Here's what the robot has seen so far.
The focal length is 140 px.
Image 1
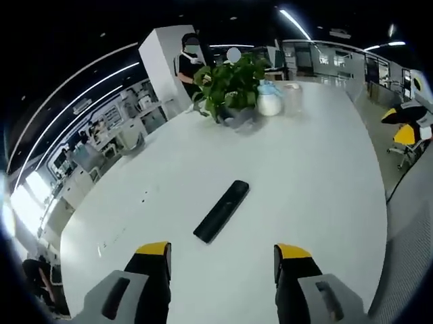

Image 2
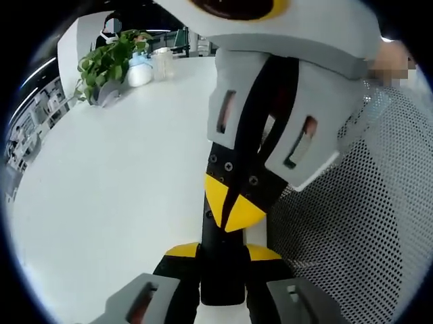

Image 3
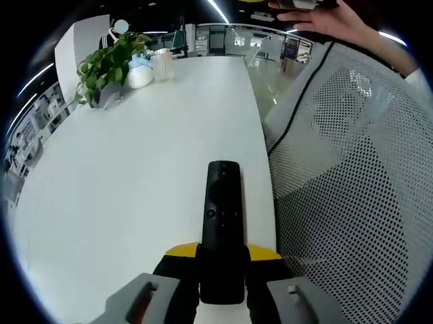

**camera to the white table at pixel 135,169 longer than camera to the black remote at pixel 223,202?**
yes

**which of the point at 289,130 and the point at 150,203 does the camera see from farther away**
the point at 289,130

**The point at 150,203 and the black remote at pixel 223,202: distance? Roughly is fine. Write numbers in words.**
eight centimetres

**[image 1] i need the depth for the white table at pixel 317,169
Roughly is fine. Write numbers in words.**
twenty-nine centimetres

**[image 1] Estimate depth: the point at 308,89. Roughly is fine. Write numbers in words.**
seventy-nine centimetres

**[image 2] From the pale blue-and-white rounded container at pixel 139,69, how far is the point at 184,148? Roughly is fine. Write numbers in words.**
fifty centimetres

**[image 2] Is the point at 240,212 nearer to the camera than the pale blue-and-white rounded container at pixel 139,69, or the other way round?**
the point at 240,212

